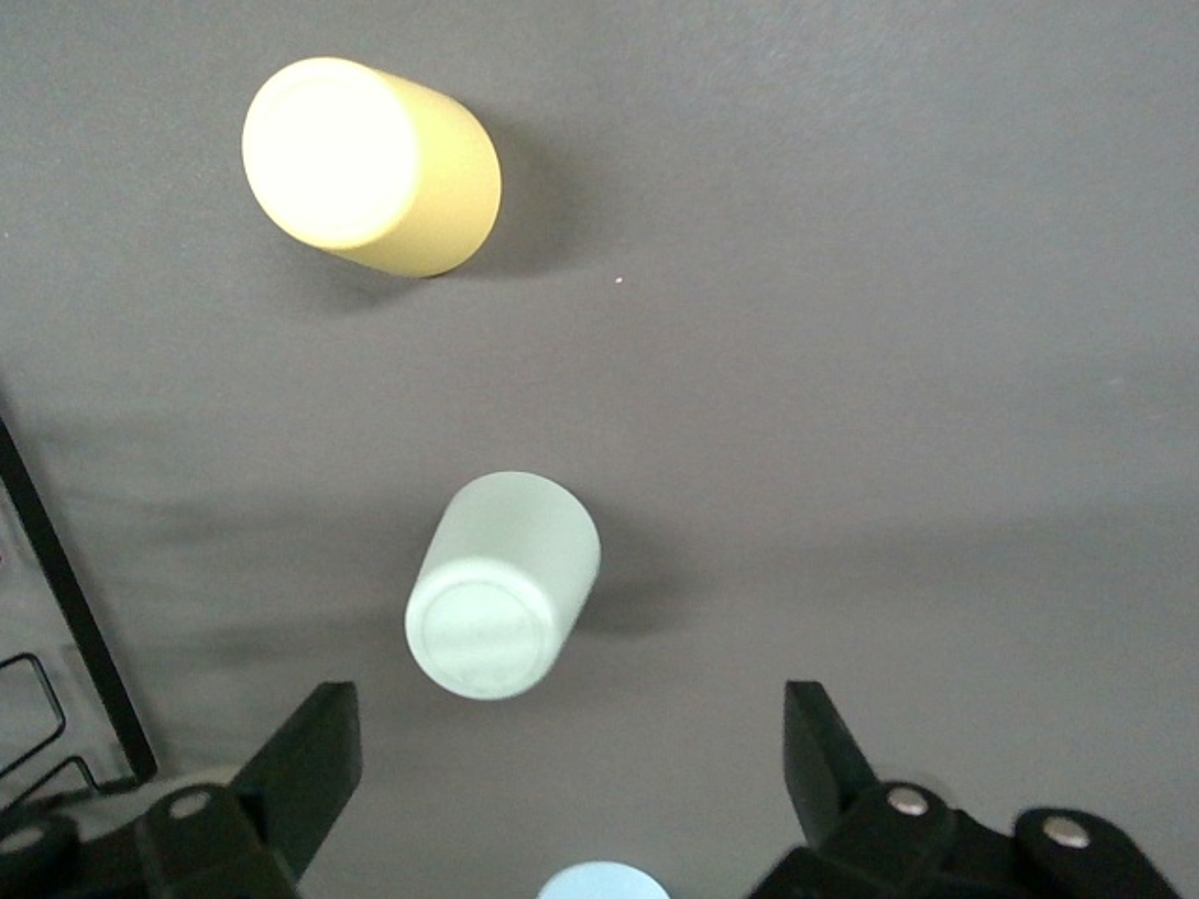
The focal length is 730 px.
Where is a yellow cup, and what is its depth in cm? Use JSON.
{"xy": [371, 167], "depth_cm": 22.3}
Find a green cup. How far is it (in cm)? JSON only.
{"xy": [503, 587], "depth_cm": 25.2}
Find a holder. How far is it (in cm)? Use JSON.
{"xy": [66, 600], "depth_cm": 34.8}
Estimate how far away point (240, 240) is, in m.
0.31
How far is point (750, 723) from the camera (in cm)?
36.1
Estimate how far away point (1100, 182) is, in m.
0.30
